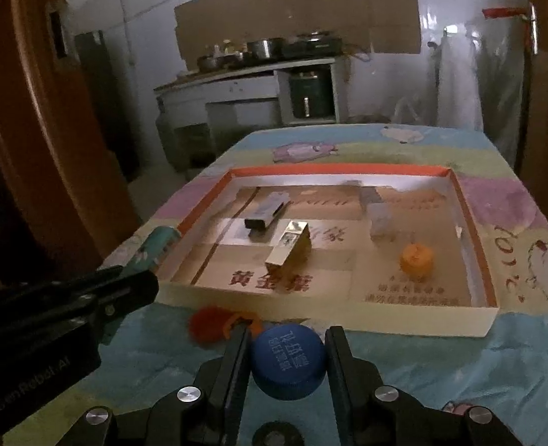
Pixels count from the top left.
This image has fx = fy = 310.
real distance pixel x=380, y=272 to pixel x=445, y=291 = 0.059 m
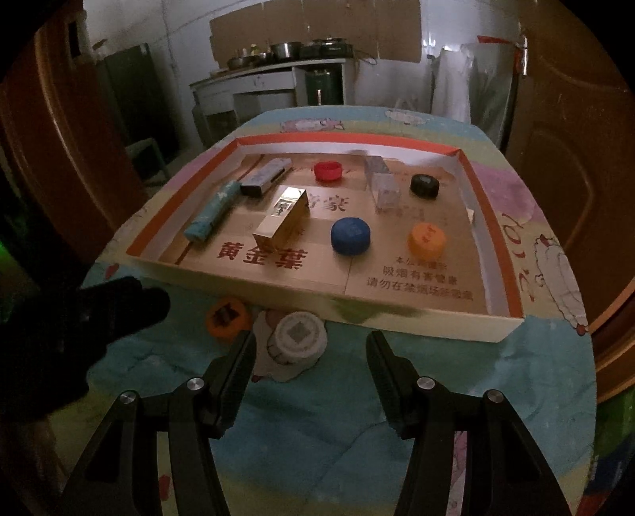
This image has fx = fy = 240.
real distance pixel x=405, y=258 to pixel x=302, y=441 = 0.140 m
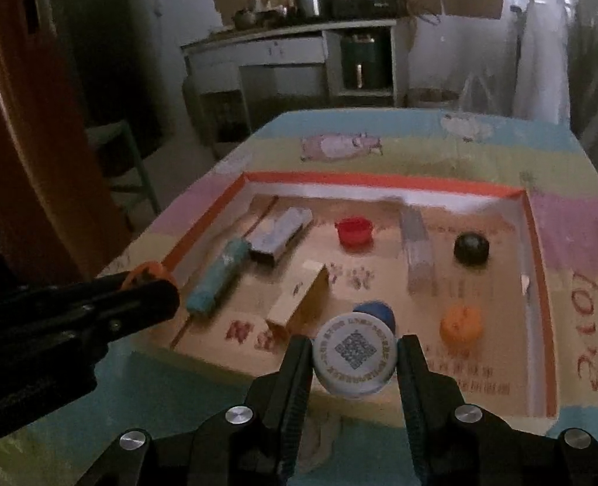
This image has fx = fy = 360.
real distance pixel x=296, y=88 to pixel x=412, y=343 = 2.075 m
